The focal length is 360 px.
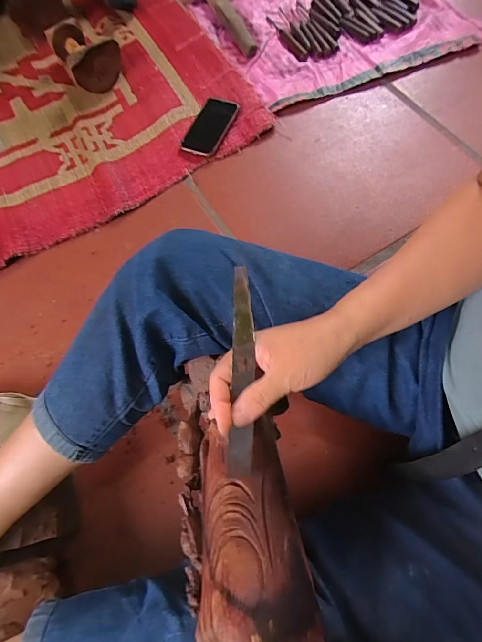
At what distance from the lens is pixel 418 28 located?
83.9 cm

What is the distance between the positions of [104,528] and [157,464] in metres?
0.100

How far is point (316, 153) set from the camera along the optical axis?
0.736 meters

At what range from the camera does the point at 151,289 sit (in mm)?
341

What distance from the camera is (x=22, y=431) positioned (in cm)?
36.9

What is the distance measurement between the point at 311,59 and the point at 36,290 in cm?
76.9

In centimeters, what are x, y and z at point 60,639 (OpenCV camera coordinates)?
(-16.5, 29.1, 33.0)

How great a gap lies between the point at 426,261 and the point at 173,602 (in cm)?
37.2

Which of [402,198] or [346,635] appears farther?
[402,198]

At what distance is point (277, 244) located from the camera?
25.73 inches

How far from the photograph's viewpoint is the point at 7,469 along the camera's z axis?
36.1 centimetres

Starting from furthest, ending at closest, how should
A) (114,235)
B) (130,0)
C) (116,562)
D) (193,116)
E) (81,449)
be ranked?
(130,0) → (193,116) → (114,235) → (116,562) → (81,449)

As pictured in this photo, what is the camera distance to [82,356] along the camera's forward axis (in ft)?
1.201

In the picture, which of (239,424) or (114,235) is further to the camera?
(114,235)

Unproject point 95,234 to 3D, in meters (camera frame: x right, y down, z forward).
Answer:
(-0.267, -0.159, 0.662)

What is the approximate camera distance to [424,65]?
0.810m

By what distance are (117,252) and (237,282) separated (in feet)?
1.452

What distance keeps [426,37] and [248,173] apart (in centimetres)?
54.5

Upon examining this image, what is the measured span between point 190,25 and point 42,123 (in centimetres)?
43.0

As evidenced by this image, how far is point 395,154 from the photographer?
72.9 centimetres

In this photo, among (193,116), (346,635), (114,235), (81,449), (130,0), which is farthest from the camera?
(130,0)

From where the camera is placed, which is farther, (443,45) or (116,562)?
(443,45)

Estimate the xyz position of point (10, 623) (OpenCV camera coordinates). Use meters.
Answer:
(-0.241, 0.316, 0.377)
